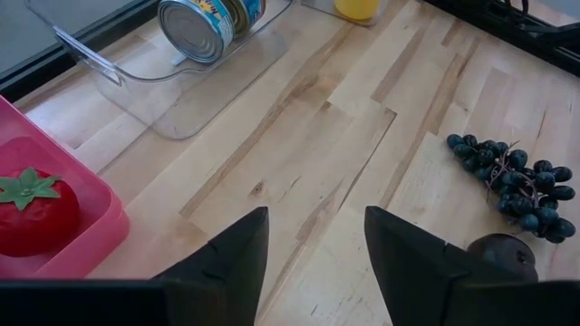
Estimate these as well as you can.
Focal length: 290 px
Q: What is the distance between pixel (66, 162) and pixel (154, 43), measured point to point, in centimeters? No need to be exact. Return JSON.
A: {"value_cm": 19}
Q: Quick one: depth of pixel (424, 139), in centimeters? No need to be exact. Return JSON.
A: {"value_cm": 38}
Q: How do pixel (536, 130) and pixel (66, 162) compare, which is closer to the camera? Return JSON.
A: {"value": "pixel (66, 162)"}
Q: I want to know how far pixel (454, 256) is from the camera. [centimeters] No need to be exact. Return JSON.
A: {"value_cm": 7}
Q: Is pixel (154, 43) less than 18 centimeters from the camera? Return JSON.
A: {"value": false}
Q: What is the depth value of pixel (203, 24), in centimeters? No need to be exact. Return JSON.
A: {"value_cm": 32}
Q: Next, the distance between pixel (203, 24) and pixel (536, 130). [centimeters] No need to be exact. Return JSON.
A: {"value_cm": 46}
